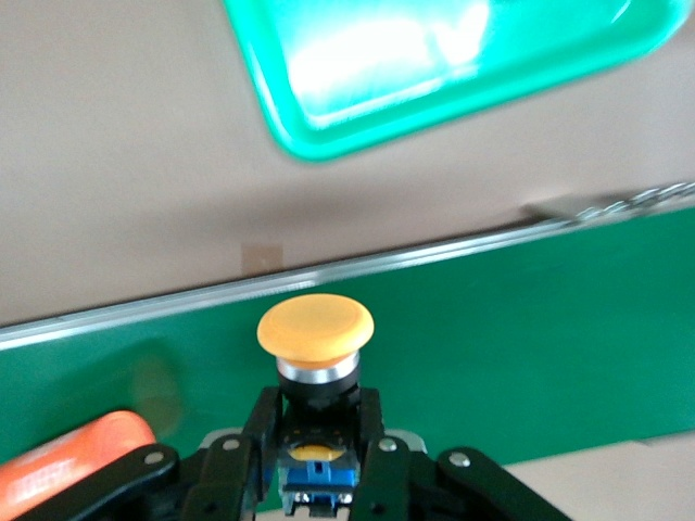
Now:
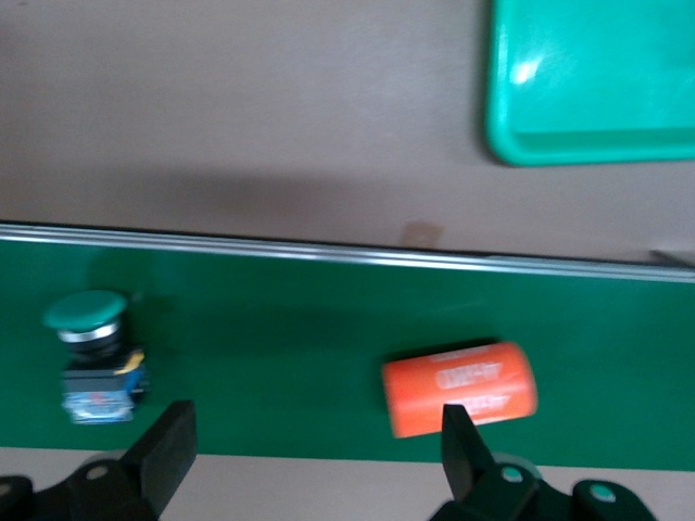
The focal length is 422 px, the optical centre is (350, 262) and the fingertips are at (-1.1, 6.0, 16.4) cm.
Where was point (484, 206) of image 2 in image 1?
[316, 211]
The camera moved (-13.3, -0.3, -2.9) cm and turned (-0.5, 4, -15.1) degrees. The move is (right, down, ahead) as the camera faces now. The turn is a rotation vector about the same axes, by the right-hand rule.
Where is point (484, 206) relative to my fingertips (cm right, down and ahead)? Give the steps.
Same point in image 1: (316, 211)
Lens distortion: small
With the camera's turn undone = (316, 211) rotated by (0.5, -4, 15.1) degrees = (302, 196)
Disparity in x = 302 − 484 = -182 px
Pixels from centre = 302 − 350 = -48 px
Depth = (focal length × move right − pixels from centre × move ahead) ÷ disparity = (422 × (-13.3) − (-48) × (-2.9)) ÷ (-182) = (-5612.6 − 139.2) ÷ (-182) = -5751.8 ÷ (-182) = 31.6 cm
Right of the camera = (x − centre x) × depth ÷ focal length = (484 − 350) × 31.6 ÷ 422 = 10.0 cm
Down from the camera = (y − centre y) × depth ÷ focal length = (206 − 262) × 31.6 ÷ 422 = -4.2 cm
From the fingertips = (right, down, depth) − fingertips = (10.0, -4.2, 31.6) − (-1.1, 6.0, 16.4) = (11.1, -10.2, 15.2) cm
Between the fingers? no
